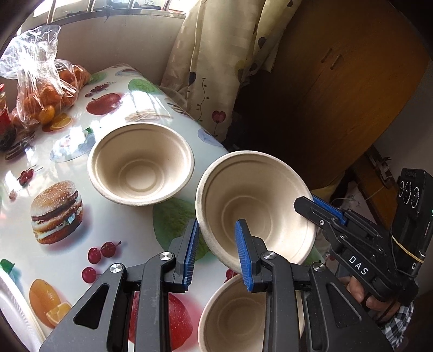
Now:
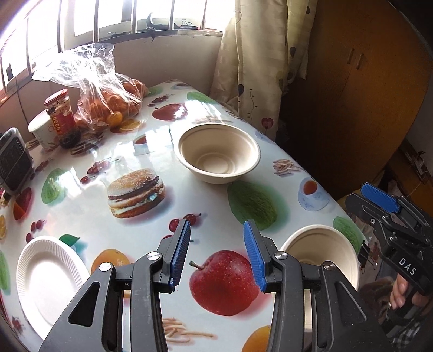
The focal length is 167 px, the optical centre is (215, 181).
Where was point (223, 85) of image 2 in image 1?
[177, 72]
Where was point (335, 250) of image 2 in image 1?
hidden
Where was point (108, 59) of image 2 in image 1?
[52, 43]
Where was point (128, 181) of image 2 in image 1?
[48, 196]
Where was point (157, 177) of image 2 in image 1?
[76, 193]
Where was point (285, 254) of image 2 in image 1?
on the gripper
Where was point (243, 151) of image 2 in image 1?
[174, 159]
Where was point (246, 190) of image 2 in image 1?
[176, 211]
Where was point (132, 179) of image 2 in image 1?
[52, 195]
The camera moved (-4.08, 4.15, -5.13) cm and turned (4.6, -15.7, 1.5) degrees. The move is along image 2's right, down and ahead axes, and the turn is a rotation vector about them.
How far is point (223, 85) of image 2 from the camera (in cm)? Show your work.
Same point in image 1: (177, 72)
Lens distortion: too large to triangulate
Depth ≈ 64.4 cm
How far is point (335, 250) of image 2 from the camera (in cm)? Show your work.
Same point in image 1: hidden, so can't triangulate
Depth ≈ 16.6 cm
